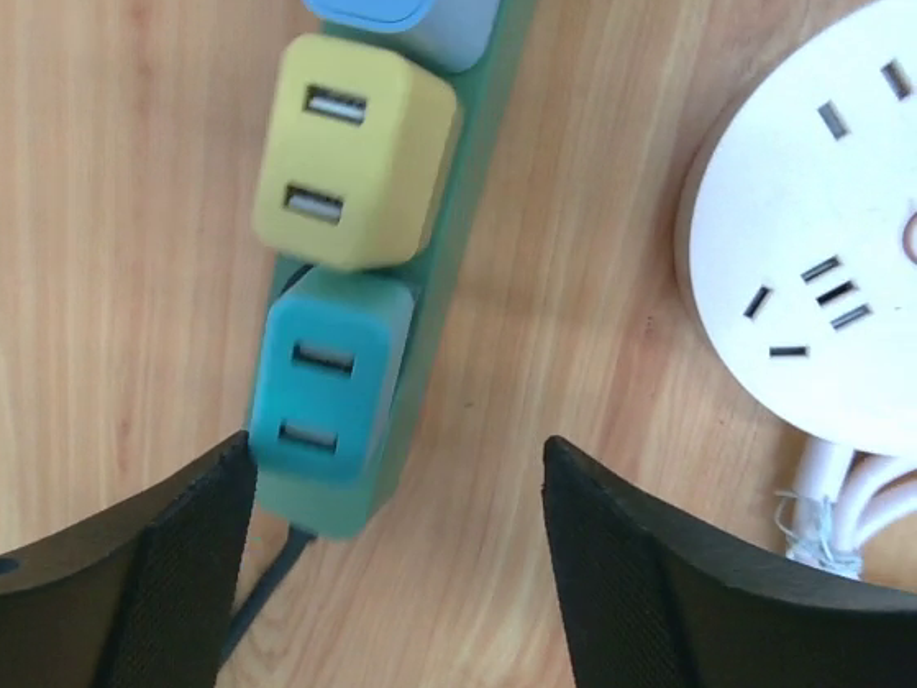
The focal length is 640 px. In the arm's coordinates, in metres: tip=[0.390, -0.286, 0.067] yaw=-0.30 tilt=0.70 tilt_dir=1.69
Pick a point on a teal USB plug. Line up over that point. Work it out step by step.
Teal USB plug: at (338, 325)
Where the gripper would land: (459, 395)
Error right in the picture ≈ -0.005 m
Error up in the picture ≈ 0.034 m
Picture right, in the arm's axes = (cos(yaw), sin(yaw)) = (cos(-0.30), sin(-0.30)) = (0.955, -0.296)
Picture up, in the arm's axes = (-sin(yaw), cos(yaw)) = (0.296, 0.955)
Move = error right * picture right + error up * picture up = -0.005 * (0.955, -0.296) + 0.034 * (0.296, 0.955) = (0.005, 0.034) m
Goal = tip + move = (0.390, -0.286) + (0.005, 0.034) = (0.395, -0.252) m
Distance to move = sqrt(0.005^2 + 0.034^2) = 0.034 m
Already lined up (within 0.02 m)? 0.034 >= 0.02, so no
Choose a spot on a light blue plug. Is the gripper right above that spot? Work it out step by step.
Light blue plug: at (442, 13)
Where the gripper would land: (459, 395)
Error right in the picture ≈ 0.012 m, after correcting for the viewing angle (in raw pixels, the point is left of the landing spot)
Error up in the picture ≈ 0.090 m
Picture right, in the arm's axes = (cos(yaw), sin(yaw)) = (cos(-0.30), sin(-0.30)) = (0.955, -0.296)
Picture up, in the arm's axes = (-sin(yaw), cos(yaw)) = (0.296, 0.955)
Move = error right * picture right + error up * picture up = 0.012 * (0.955, -0.296) + 0.090 * (0.296, 0.955) = (0.038, 0.082) m
Goal = tip + move = (0.390, -0.286) + (0.038, 0.082) = (0.428, -0.204) m
Distance to move = sqrt(0.038^2 + 0.082^2) = 0.090 m
Lined up (within 0.02 m)? 0.090 >= 0.02, so no
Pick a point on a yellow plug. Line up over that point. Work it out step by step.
Yellow plug: at (364, 123)
Where the gripper would land: (459, 395)
Error right in the picture ≈ 0.000 m
Error up in the picture ≈ 0.070 m
Picture right, in the arm's axes = (cos(yaw), sin(yaw)) = (cos(-0.30), sin(-0.30)) = (0.955, -0.296)
Picture up, in the arm's axes = (-sin(yaw), cos(yaw)) = (0.296, 0.955)
Move = error right * picture right + error up * picture up = 0.000 * (0.955, -0.296) + 0.070 * (0.296, 0.955) = (0.021, 0.067) m
Goal = tip + move = (0.390, -0.286) + (0.021, 0.067) = (0.411, -0.219) m
Distance to move = sqrt(0.021^2 + 0.067^2) = 0.070 m
Already lined up (within 0.02 m)? 0.070 >= 0.02, so no
